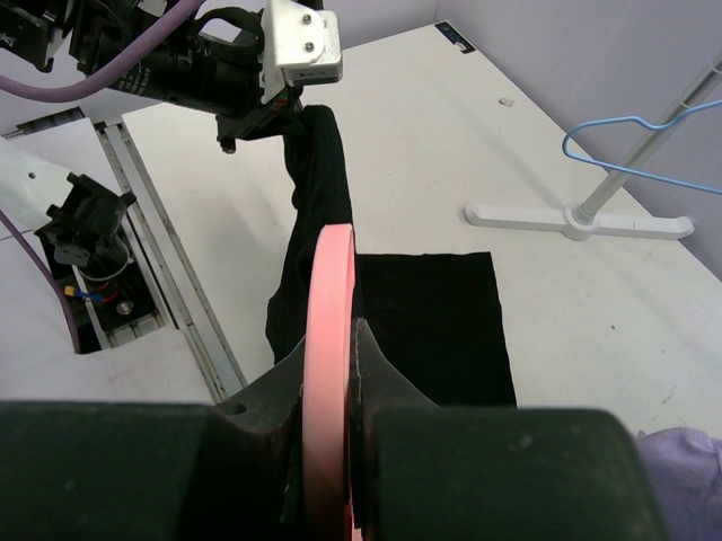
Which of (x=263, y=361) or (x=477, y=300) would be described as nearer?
(x=263, y=361)

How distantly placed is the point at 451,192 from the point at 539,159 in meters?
0.190

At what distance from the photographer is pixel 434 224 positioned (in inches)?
27.26

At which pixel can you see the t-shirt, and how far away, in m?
(429, 316), 0.610 m

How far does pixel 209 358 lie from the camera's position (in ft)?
1.840

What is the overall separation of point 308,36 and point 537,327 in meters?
0.491

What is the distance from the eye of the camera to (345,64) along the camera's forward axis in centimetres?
86.4

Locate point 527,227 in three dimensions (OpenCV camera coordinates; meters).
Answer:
(0.263, -0.079, 0.697)

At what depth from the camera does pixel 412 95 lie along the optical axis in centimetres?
83.8

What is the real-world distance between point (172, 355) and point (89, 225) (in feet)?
0.597

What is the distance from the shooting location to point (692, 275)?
27.06 inches

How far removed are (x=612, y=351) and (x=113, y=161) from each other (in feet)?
2.682

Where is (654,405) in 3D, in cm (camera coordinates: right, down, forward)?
(38.9, 17.0, 57.8)

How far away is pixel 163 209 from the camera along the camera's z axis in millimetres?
667

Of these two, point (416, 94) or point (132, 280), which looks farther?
point (416, 94)

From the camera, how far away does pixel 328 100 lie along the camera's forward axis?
80.9 cm

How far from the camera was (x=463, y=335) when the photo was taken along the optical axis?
60.0 cm

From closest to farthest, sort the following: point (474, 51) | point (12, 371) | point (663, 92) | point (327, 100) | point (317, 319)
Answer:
1. point (317, 319)
2. point (12, 371)
3. point (663, 92)
4. point (327, 100)
5. point (474, 51)

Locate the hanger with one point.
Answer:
(331,327)
